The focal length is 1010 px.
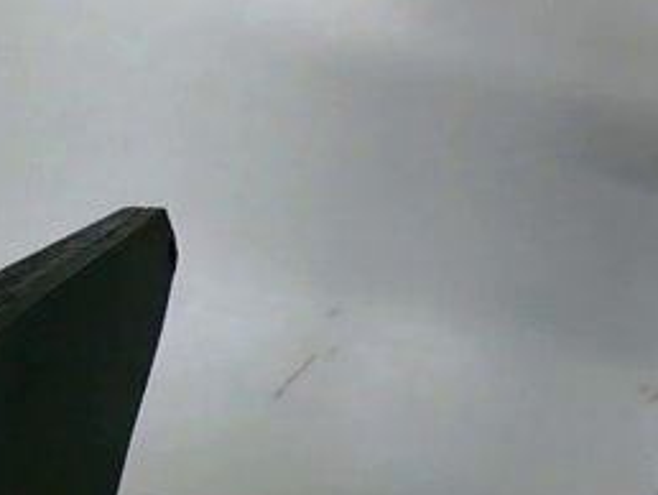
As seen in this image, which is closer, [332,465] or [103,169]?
[103,169]

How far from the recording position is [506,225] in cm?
34.4

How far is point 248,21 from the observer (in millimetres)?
336

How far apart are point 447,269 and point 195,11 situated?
4.83 inches

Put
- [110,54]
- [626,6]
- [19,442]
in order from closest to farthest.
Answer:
1. [19,442]
2. [626,6]
3. [110,54]

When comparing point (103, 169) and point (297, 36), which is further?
point (103, 169)

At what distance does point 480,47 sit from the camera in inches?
12.91

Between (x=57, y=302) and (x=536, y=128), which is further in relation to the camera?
(x=536, y=128)

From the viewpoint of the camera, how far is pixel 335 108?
34.0 centimetres

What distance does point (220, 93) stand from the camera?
344mm

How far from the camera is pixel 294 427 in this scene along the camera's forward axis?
14.86 inches

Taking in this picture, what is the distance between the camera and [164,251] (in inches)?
6.20

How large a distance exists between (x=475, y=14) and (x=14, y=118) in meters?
0.161

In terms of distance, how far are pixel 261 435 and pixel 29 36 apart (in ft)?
0.529

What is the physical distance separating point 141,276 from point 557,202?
22.2 centimetres

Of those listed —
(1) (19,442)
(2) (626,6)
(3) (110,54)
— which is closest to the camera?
(1) (19,442)

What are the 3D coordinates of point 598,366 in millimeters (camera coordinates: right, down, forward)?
(96, 42, 356)

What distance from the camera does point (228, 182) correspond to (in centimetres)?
35.3

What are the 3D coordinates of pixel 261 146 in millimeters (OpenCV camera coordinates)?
(-22, -35, 347)

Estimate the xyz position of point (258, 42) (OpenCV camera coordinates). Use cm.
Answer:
(-2.3, -6.9, 33.7)

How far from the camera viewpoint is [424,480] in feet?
1.239

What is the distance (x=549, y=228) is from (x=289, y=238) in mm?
90

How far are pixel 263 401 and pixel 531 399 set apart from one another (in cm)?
9.6
